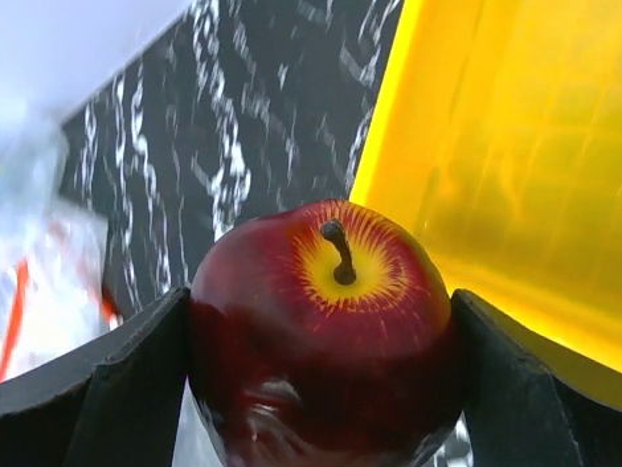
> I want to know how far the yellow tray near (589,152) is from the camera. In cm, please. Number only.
27.1
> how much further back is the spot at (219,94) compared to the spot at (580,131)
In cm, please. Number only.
21.4
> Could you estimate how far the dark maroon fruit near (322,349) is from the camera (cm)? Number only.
10.7
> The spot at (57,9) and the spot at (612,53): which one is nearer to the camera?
spot at (612,53)
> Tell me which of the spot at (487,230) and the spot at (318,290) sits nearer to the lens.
spot at (318,290)
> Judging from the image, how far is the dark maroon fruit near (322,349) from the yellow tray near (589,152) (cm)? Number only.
23.0
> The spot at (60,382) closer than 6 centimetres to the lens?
no
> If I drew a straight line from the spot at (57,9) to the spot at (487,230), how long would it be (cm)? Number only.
45.9
